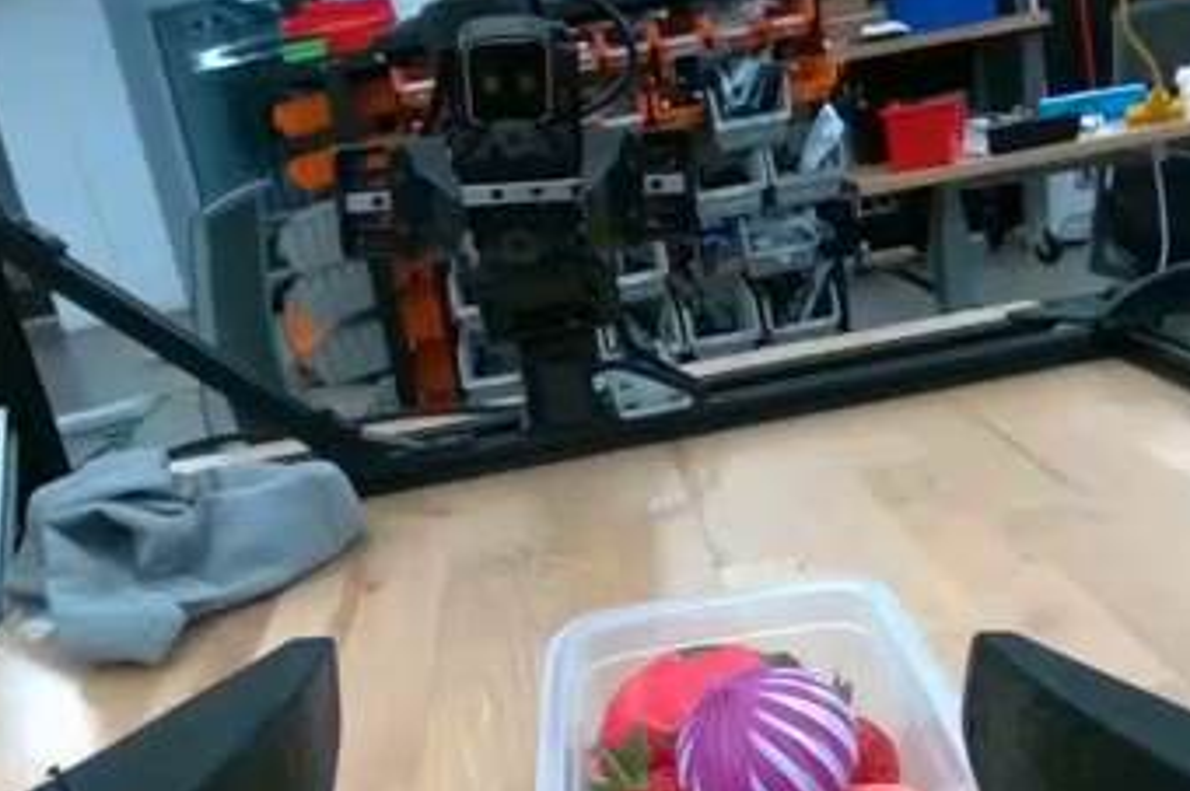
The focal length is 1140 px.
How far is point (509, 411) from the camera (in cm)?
82.5
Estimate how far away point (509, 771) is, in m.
0.431
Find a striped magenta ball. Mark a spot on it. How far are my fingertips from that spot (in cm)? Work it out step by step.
Where the fingertips would meet: pixel (648, 682), depth ≈ 10.9 cm
Striped magenta ball: pixel (764, 747), depth ≈ 32.3 cm
Forward = object depth − fingertip depth = 32.3 − 10.9 = 21.4 cm
Right of the fingertips ≈ 5.4 cm
Down from the fingertips ≈ 5.5 cm
Total distance = √(forward² + right² + down²) = √(21.4² + 5.4² + 5.5²) = 22.7 cm
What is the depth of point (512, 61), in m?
0.574
